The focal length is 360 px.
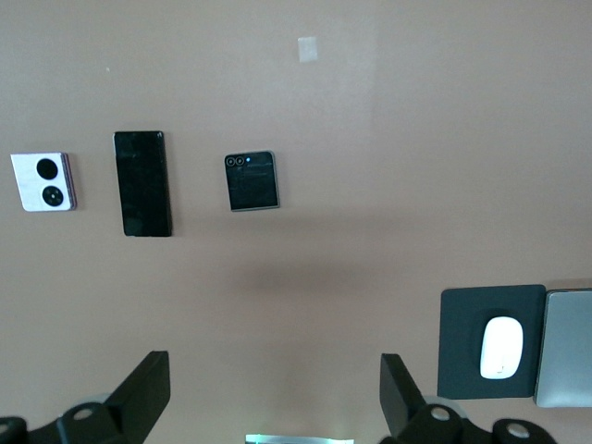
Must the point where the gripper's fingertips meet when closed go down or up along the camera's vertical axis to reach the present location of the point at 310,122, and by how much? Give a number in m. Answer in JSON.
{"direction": "up", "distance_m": 0.208}

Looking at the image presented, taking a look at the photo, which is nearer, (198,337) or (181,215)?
(181,215)

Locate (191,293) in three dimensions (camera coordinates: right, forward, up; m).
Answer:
(-0.173, 0.579, -0.109)

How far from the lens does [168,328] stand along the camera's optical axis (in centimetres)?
59.6

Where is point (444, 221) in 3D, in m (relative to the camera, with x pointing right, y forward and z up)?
(0.218, 0.535, 0.007)

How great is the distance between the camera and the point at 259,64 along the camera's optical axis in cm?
48.8

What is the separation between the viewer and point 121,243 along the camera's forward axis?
0.562 metres

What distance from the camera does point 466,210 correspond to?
530 millimetres

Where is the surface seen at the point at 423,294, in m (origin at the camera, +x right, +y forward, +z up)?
(0.196, 0.565, -0.108)

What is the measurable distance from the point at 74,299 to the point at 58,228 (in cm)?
12.0

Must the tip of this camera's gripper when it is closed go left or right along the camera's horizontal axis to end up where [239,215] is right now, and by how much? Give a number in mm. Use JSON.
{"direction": "left", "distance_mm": 80}

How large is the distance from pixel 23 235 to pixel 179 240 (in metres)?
0.252

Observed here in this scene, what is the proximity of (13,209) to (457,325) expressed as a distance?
28.45 inches

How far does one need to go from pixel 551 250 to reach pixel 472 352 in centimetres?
20.2

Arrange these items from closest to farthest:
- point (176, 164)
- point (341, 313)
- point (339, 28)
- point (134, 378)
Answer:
point (134, 378)
point (339, 28)
point (176, 164)
point (341, 313)

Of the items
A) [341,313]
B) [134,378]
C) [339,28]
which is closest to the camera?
[134,378]

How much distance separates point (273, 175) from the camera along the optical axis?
52.2 cm

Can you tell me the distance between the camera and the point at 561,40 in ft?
1.536

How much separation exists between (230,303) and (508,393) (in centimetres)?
48.7

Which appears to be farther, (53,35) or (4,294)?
(4,294)

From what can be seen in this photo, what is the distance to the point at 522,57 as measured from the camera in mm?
475

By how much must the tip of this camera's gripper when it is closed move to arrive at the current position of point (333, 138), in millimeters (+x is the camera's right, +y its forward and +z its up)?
(59, 346, 187)

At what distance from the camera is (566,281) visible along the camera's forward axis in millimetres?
552

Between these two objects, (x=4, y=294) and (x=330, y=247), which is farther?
(x=4, y=294)

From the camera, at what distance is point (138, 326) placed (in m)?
0.595

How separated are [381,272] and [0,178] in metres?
0.602

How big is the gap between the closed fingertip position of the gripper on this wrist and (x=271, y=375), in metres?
0.488
